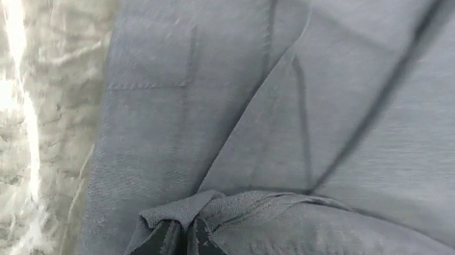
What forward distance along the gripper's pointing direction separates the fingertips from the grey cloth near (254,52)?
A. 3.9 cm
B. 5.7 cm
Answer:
B. 5.7 cm
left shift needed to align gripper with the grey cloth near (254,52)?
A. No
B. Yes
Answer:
A. No
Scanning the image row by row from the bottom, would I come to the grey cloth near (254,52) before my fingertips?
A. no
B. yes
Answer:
A. no
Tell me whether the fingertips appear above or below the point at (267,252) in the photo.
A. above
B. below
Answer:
A. above
